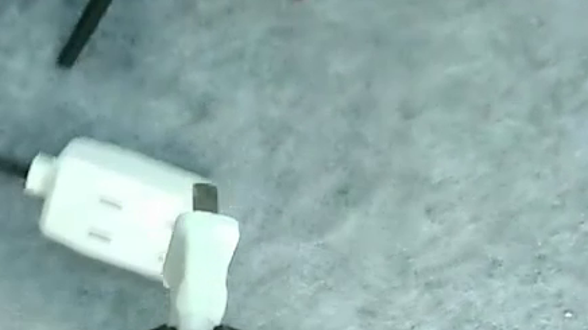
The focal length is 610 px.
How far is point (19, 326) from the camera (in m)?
0.225
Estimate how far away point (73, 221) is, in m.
0.181
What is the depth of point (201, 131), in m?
0.185
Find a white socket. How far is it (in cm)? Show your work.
Position in the image: (108, 208)
Endpoints: (94, 257), (133, 151)
Size in the image = √((133 − 94)² + (257 − 151)²) = 113 px
Actual size ≈ 3.5 cm
Depth = focal length × actual size ÷ size in the image = 610 × 3.5 ÷ 113 = 18.9 cm
